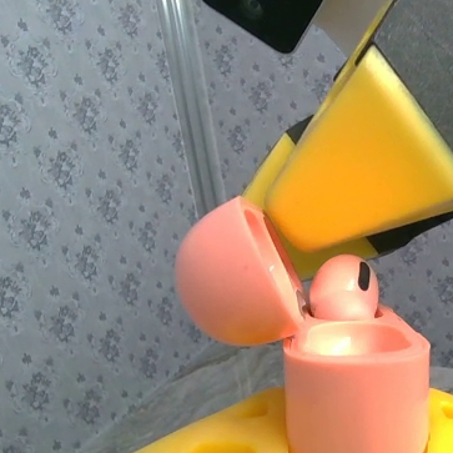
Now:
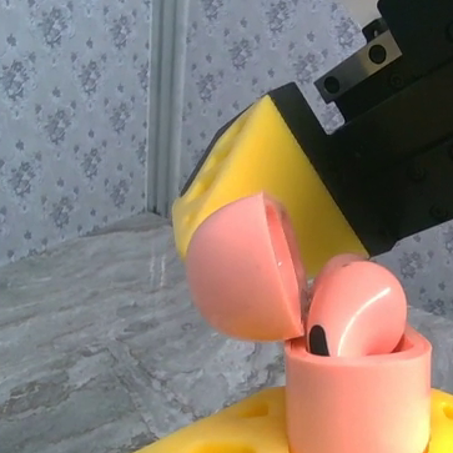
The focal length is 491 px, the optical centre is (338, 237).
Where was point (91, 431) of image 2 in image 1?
out of view
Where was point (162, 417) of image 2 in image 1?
out of view
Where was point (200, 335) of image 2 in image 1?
out of view
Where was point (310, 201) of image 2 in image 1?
hidden
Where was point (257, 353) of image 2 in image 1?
out of view
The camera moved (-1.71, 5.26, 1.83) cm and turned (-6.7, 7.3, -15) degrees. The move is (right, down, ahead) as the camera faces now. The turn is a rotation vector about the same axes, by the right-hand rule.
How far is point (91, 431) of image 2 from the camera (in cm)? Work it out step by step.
Same point in image 1: out of view, so can't triangulate
Depth by eye ~ 42.8 cm
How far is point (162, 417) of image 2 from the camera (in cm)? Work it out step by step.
Same point in image 1: out of view, so can't triangulate
Depth by eye ~ 45.7 cm
